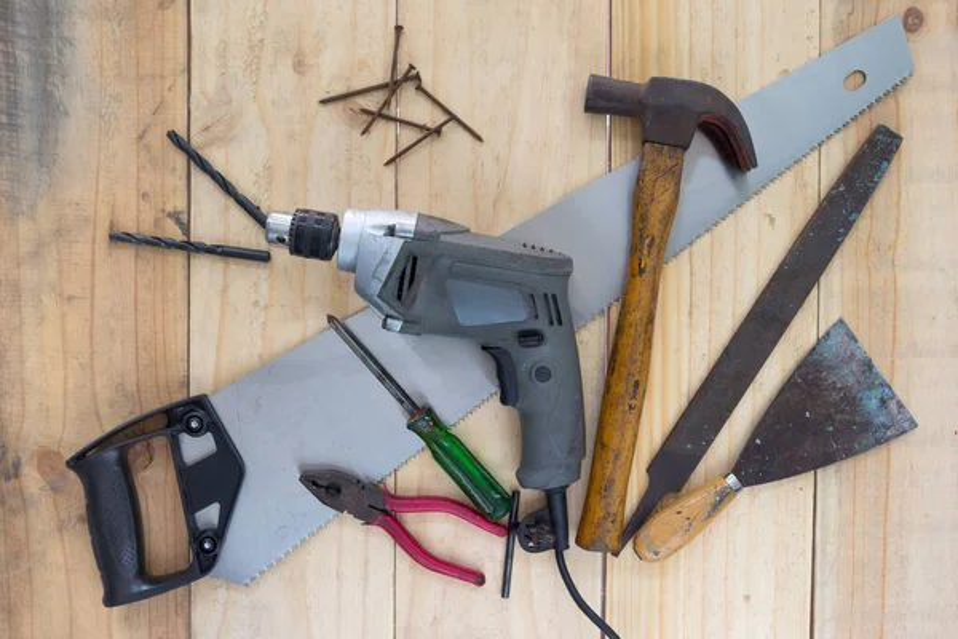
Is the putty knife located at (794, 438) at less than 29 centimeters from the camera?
No.
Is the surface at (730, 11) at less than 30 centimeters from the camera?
No.
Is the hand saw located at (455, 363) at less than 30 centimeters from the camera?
No.
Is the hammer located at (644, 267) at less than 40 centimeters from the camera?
No.
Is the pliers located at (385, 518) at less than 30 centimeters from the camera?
No.
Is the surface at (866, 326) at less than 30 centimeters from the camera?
No.
